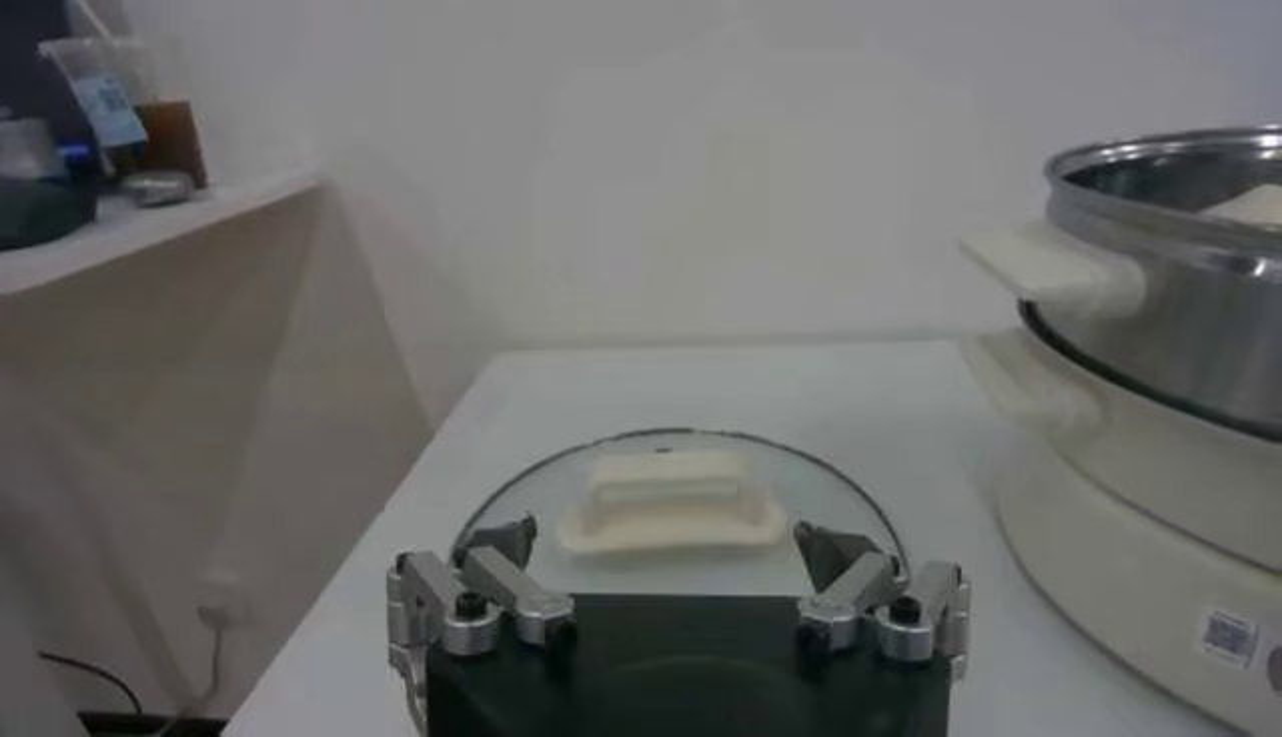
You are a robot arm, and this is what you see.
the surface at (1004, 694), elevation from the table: 0 mm.
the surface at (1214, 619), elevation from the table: 64 mm.
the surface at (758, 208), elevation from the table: 136 mm.
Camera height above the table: 304 mm.
